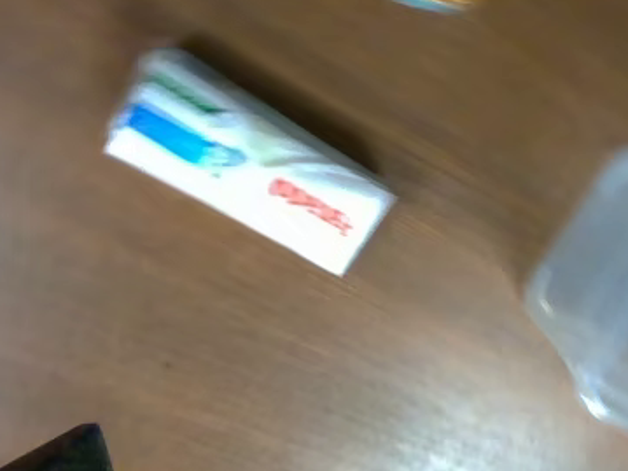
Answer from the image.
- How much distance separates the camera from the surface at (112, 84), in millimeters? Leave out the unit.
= 287
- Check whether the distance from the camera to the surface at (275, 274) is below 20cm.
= No.
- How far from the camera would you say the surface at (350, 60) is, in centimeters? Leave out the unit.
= 29
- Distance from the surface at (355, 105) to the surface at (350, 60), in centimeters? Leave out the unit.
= 2
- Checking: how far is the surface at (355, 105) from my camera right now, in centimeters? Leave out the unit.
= 29
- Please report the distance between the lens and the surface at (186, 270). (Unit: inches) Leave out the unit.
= 12
